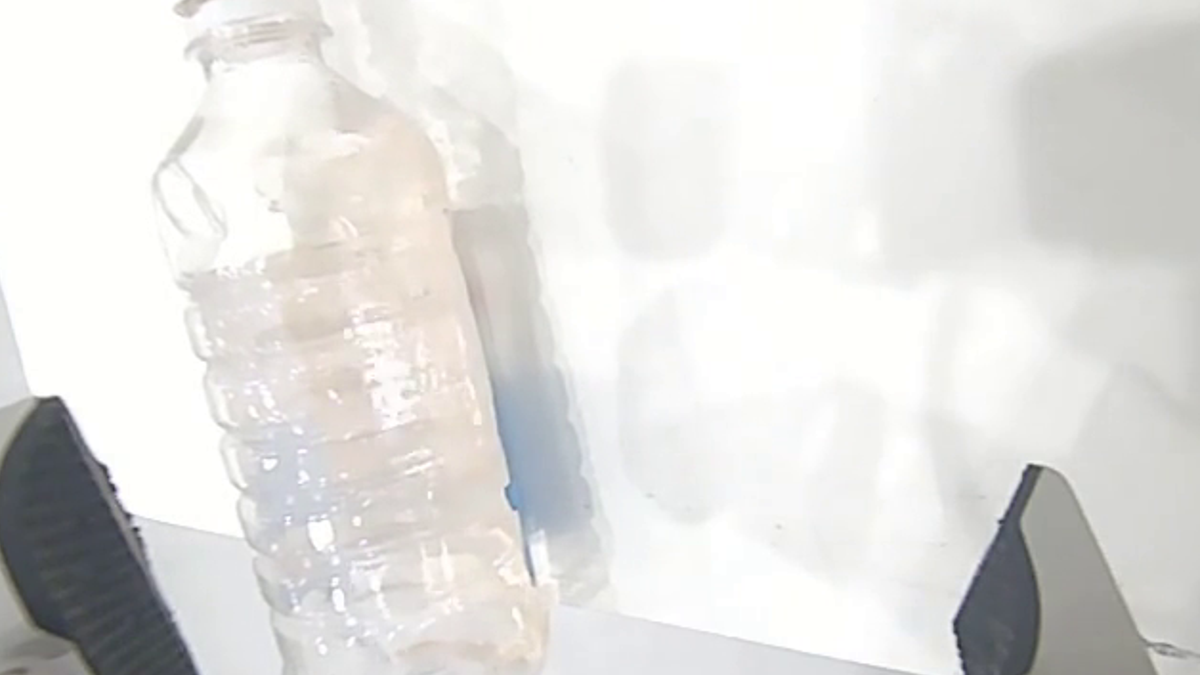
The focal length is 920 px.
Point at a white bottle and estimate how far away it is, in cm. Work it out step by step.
Position in the image: (304, 194)
Edges: (205, 364), (467, 300)
Size in the image = sqrt((467 - 205)^2 + (364 - 300)^2) = 270 px
Real size: about 5.9 cm
Distance from the camera = focal length * real size / size in the image = 920 * 5.9 / 270 = 20.1 cm
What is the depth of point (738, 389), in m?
0.209
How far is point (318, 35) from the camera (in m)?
0.196
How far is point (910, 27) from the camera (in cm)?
17.0
